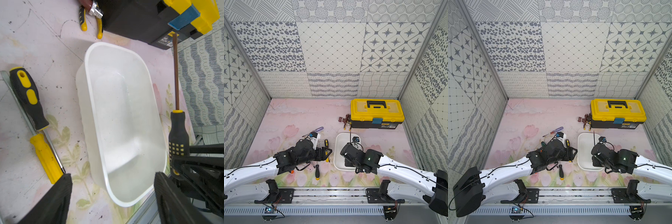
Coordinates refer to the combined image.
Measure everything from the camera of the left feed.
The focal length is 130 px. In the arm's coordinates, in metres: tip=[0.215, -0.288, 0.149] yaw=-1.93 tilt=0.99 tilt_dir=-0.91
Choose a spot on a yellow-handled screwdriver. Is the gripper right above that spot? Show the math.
Yellow-handled screwdriver: at (45, 157)
Where the gripper would land: (60, 167)
Offset right in the image ≈ -0.024 m
Offset up in the image ≈ 0.015 m
Image right, in the arm's axes = (cos(yaw), sin(yaw)) = (cos(-1.93), sin(-1.93)) = (-0.352, -0.936)
Image up, in the arm's axes = (-sin(yaw), cos(yaw)) = (0.936, -0.352)
Move = offset right · image right + offset up · image up = -0.024 · (-0.352, -0.936) + 0.015 · (0.936, -0.352) = (0.022, 0.017) m
Goal = tip + move = (0.215, -0.288) + (0.022, 0.017) = (0.237, -0.271) m
Length of the move = √(0.022² + 0.017²) = 0.028 m
Lined up (within 0.02 m)? 0.028 ≥ 0.02, so no
